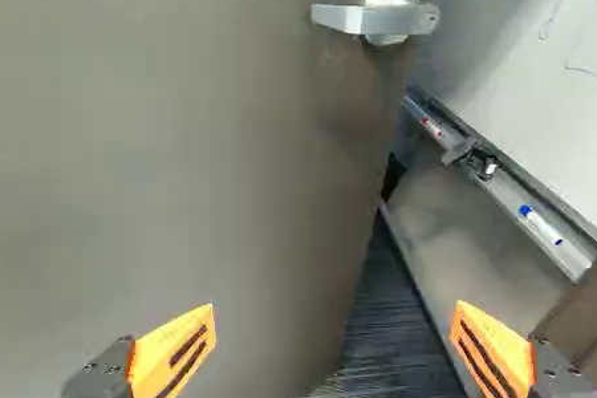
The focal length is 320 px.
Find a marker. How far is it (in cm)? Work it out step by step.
Pixel: (541, 226)
Edge pixels: (521, 206), (559, 245)
Size in the image = sqrt((559 - 521)^2 + (245 - 206)^2) = 54 px
True size ≈ 12.0 cm
Distance = focal length * true size / size in the image = 320 * 12.0 / 54 = 71.1 cm
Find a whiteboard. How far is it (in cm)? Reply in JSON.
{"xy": [585, 47], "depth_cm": 58.0}
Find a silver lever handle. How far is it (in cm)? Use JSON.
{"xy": [390, 13], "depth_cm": 32.4}
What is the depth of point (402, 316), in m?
1.255
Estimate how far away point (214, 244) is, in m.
0.439
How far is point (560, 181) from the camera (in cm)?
65.4
